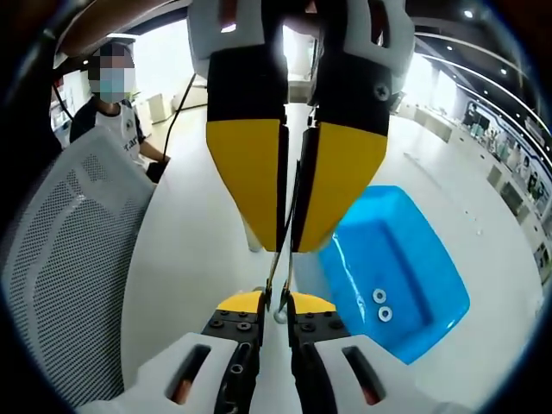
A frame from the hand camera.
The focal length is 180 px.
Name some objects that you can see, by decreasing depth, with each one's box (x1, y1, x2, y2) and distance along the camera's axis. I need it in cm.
- blue plastic tray: [318, 186, 470, 364]; 15.3 cm
- white metal washer: [373, 289, 386, 304]; 14.2 cm
- white metal washer: [379, 306, 392, 323]; 12.9 cm

